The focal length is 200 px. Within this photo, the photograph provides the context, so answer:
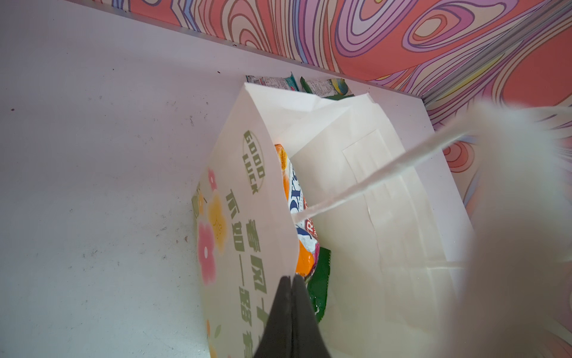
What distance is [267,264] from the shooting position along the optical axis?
112 millimetres

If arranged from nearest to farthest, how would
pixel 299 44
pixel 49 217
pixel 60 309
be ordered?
1. pixel 60 309
2. pixel 49 217
3. pixel 299 44

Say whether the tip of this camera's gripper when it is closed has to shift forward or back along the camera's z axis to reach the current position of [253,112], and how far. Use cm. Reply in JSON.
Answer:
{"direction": "forward", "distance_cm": 2.3}

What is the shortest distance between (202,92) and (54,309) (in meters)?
0.361

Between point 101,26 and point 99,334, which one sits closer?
point 99,334

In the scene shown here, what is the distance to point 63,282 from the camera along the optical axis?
241 millimetres

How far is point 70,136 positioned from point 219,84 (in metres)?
0.256

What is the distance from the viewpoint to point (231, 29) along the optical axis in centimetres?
48.3

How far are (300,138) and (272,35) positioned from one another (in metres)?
0.438

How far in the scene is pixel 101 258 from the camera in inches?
10.31

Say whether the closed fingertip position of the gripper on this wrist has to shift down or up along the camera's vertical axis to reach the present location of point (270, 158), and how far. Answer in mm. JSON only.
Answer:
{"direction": "up", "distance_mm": 59}

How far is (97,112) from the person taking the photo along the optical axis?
317 millimetres

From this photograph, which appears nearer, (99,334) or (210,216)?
(210,216)

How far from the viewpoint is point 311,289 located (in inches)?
9.42

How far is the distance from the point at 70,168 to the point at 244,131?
0.317m

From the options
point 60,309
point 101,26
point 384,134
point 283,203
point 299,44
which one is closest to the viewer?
point 283,203

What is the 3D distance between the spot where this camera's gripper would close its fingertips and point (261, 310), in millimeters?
37

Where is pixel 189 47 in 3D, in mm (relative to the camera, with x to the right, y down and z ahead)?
(-208, -259, 430)

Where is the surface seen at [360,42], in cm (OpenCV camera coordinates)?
(21.3, -35.7, 57.1)

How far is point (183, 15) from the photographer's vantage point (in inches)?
17.31

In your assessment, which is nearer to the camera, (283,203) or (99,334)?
(283,203)

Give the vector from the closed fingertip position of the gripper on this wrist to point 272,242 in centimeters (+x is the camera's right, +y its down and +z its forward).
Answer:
(-0.8, -1.7, 1.2)

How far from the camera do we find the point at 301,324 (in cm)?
6.7

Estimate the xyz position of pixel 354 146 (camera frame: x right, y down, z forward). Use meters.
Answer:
(0.065, -0.026, 0.191)

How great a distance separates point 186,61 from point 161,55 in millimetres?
44

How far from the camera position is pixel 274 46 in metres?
0.536

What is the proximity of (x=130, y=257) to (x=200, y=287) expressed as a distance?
0.101 metres
